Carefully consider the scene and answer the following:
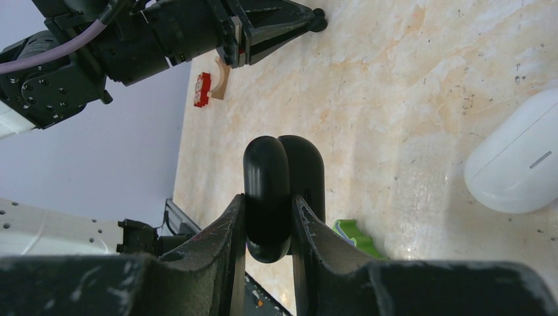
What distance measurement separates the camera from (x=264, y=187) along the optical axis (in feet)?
0.440

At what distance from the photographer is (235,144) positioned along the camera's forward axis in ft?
1.536

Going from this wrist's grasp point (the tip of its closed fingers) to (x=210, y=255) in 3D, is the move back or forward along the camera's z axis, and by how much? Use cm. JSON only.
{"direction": "back", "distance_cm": 7.7}

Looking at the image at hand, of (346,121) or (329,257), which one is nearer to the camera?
(329,257)

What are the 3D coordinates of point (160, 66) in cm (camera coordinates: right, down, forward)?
(-11.5, -9.1, 27.4)

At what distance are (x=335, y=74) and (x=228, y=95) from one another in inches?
11.19

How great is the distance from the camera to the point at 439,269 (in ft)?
0.109

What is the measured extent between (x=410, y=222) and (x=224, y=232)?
6.08 inches

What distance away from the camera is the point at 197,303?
5.4 centimetres

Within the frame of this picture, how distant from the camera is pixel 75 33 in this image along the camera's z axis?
9.48 inches

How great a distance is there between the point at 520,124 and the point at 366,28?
16.1cm

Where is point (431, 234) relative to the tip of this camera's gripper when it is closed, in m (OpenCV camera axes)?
(0.104, 0.028, 0.036)

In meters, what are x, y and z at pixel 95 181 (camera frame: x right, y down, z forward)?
(-0.478, 0.056, 0.735)

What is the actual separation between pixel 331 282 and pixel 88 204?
2.795 feet

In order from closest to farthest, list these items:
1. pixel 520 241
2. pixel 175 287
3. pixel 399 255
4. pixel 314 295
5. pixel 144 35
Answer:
pixel 175 287, pixel 314 295, pixel 520 241, pixel 399 255, pixel 144 35

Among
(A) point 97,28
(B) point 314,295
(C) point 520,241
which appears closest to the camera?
(B) point 314,295

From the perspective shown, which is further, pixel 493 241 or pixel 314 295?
pixel 493 241

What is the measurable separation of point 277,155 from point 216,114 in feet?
1.481

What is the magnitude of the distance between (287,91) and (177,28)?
0.474 ft

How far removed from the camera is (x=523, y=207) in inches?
5.23

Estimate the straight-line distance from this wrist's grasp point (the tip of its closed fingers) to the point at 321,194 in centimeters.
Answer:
2.6

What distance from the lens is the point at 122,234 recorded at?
47.8 centimetres

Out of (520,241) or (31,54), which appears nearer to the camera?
(520,241)

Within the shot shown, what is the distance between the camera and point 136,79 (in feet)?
0.892

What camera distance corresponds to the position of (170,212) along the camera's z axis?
765 mm

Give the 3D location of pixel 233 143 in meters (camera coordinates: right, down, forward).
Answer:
(-0.077, -0.027, 0.475)

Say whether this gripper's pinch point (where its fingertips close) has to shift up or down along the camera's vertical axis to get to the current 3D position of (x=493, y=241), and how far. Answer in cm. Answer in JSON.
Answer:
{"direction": "down", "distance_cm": 2.5}
